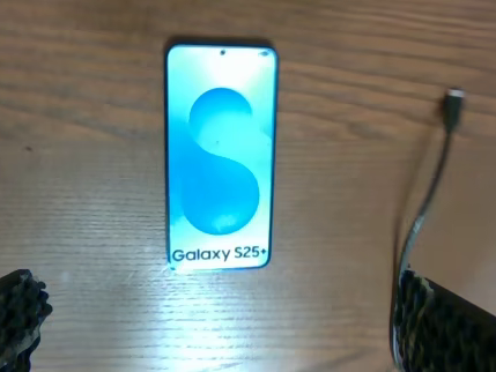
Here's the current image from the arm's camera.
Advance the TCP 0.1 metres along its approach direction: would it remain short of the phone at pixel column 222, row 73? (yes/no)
Yes
